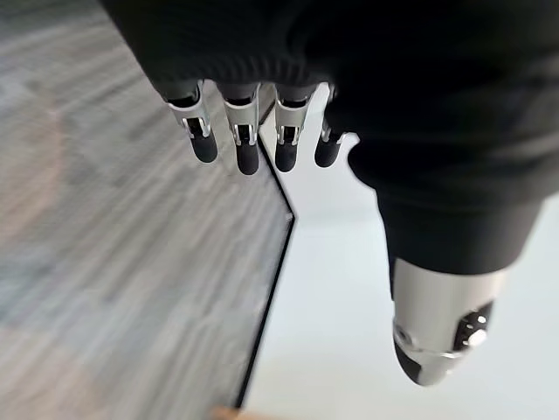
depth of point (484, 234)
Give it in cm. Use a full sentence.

From the viewpoint of this photo, point (484, 234) is 7.3 cm away.

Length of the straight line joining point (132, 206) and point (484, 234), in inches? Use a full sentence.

Point (132, 206) and point (484, 234) sit about 33.1 in from each other.

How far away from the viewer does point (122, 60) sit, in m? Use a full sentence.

Seen from the camera, point (122, 60) lies at a depth of 0.772 m.

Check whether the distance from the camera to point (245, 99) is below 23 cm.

Yes.

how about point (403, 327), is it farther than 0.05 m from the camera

Yes.

